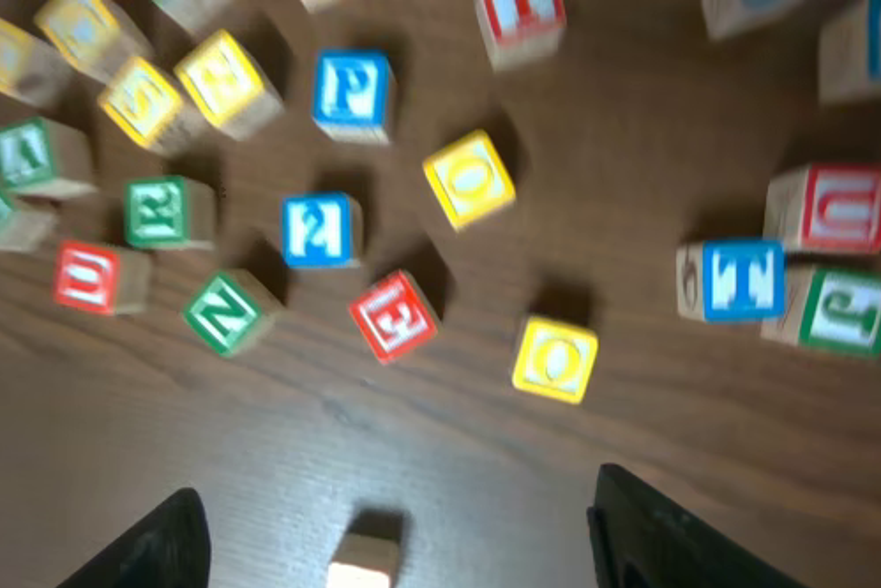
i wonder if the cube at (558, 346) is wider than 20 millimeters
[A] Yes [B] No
[A] Yes
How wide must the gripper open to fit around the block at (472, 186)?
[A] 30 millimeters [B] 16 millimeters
[A] 30 millimeters
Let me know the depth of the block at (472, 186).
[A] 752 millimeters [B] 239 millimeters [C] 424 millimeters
[B] 239 millimeters
